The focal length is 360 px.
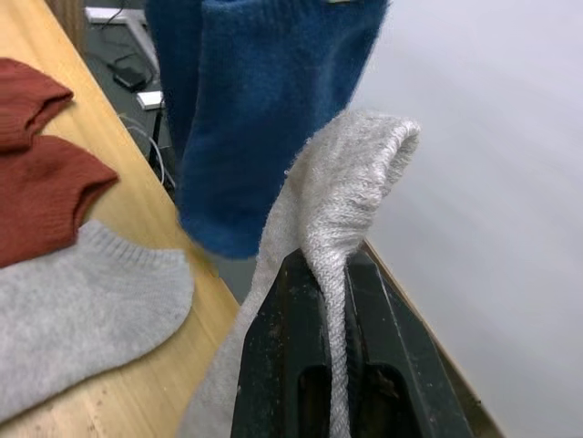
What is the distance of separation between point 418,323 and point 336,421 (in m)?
0.02

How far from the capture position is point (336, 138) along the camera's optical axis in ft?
0.29

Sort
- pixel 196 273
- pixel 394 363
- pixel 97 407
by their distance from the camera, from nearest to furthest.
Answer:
pixel 394 363, pixel 97 407, pixel 196 273

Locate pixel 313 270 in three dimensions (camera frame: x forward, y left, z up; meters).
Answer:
(0.071, -0.004, -0.011)

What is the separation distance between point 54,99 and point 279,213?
0.892ft

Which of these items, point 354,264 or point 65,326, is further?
point 65,326

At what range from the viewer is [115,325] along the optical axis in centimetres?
20.6

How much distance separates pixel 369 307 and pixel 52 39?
0.39 metres

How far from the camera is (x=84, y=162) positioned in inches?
10.25

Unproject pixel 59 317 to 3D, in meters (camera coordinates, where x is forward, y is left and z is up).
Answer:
(0.197, 0.131, -0.057)

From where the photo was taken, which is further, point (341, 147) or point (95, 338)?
point (95, 338)

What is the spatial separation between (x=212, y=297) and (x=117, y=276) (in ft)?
0.20

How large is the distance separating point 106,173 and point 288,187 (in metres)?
0.21

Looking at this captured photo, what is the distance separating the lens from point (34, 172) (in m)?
0.24

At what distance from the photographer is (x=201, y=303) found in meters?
0.24

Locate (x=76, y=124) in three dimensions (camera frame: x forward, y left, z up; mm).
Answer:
(283, 173, 74)

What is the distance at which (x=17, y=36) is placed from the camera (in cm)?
30.9

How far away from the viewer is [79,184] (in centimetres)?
24.7

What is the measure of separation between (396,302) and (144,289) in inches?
7.72

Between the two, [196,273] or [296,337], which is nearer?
[296,337]

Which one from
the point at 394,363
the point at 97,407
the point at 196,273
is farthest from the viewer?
the point at 196,273

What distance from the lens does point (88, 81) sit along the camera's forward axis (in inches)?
12.32

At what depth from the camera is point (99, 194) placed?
0.26m
